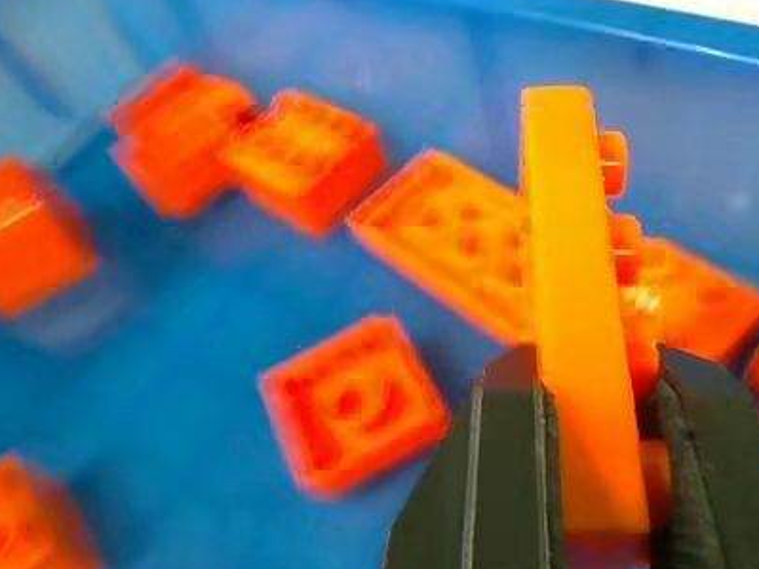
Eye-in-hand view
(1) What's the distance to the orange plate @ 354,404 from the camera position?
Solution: 17.0 centimeters
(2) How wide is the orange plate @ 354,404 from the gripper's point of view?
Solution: 3.4 centimeters
